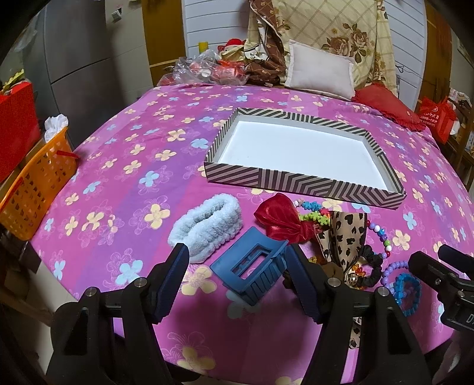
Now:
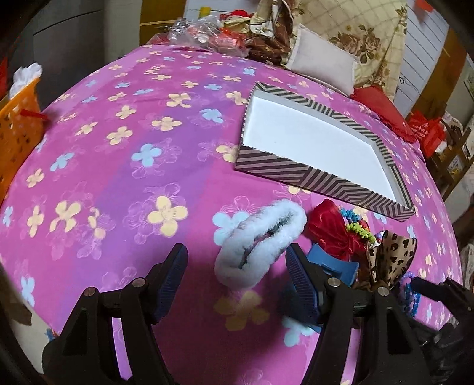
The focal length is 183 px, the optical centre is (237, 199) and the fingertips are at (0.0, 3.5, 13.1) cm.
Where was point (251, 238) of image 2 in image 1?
[191, 220]
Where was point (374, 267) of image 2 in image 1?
[327, 250]
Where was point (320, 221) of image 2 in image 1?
[266, 211]
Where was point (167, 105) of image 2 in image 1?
[167, 140]
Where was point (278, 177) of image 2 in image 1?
[240, 182]
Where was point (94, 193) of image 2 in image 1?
[113, 206]
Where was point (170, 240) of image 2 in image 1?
[156, 231]
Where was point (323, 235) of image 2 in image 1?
[272, 224]
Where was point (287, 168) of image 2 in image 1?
[242, 174]
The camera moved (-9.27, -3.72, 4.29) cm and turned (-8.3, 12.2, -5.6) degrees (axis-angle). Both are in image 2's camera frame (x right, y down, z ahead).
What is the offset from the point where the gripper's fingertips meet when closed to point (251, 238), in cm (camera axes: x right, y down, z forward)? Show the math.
Match in image 1: (191, 220)
Lens distortion: small
Corrected for the turn = (191, 220) rotated by (8.3, -12.2, 5.6) degrees = (146, 187)
Disparity in x = 146 - 251 = -105 px
Pixels from centre = 146 - 237 = -91 px
Depth = (focal length × move right - pixels from centre × move ahead) / disparity = (183 × (-9.27) - (-91) × 4.29) / (-105) = (-1696.41 - (-390.39)) / (-105) = -1306.02 / (-105) = 12.4 cm
Right of the camera = (x - centre x) × depth / focal length = (251 - 237) × 12.4 / 183 = 0.9 cm
Down from the camera = (y - centre y) × depth / focal length = (238 - 199) × 12.4 / 183 = 2.6 cm
Offset = (right, down, depth) - fingertips = (0.9, 2.6, 12.4) - (0.0, 3.5, 13.1) = (0.9, -0.9, -0.7) cm
Between the fingers? yes
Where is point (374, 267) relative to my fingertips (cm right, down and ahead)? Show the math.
Match in image 1: (327, 250)
Lens distortion: too large to triangulate
Estimated depth ≈ 13.8 cm
Right of the camera ≈ 14.0 cm
Down from the camera ≈ 7.1 cm
Offset = (right, down, depth) - fingertips = (14.0, 7.1, 13.8) - (0.0, 3.5, 13.1) = (14.0, 3.6, 0.7) cm
Between the fingers? no
